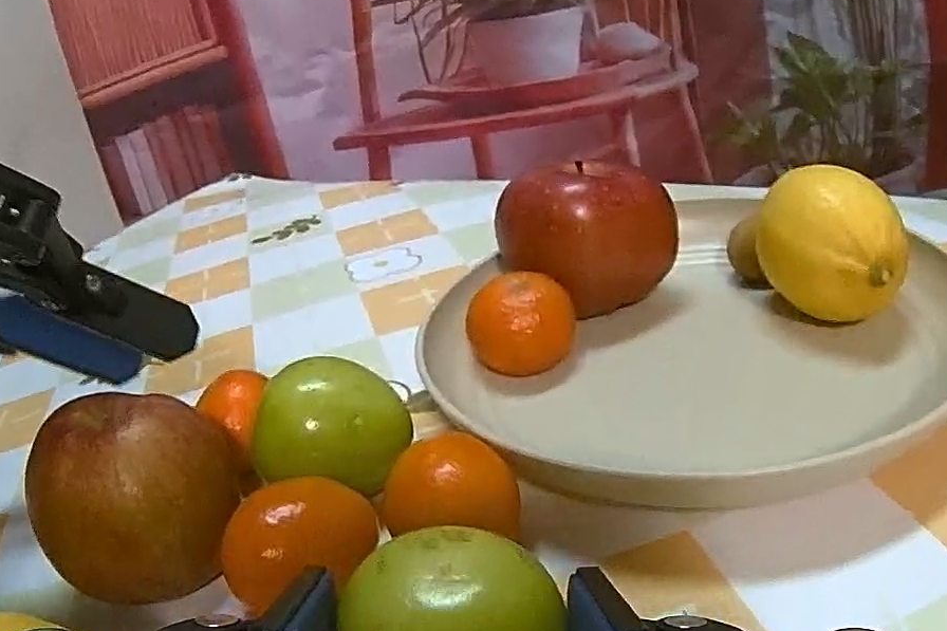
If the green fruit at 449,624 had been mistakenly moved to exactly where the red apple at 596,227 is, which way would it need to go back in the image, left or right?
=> left
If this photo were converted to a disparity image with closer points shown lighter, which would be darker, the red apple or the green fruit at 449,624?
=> the red apple
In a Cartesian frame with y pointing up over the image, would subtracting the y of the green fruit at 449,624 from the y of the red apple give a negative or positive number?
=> positive
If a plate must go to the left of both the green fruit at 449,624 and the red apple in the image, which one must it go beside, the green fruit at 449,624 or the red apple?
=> the green fruit
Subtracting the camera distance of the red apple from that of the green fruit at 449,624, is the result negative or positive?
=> negative
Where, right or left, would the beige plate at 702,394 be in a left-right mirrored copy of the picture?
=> left
